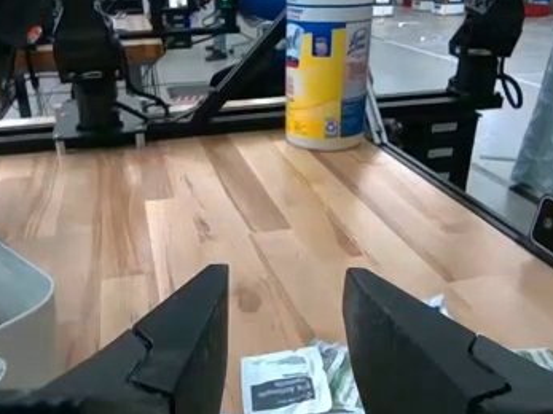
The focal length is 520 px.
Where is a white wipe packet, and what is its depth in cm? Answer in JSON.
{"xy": [284, 381], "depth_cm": 29.8}
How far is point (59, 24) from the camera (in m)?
0.632
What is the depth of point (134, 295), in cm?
38.5
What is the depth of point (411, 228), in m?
0.455
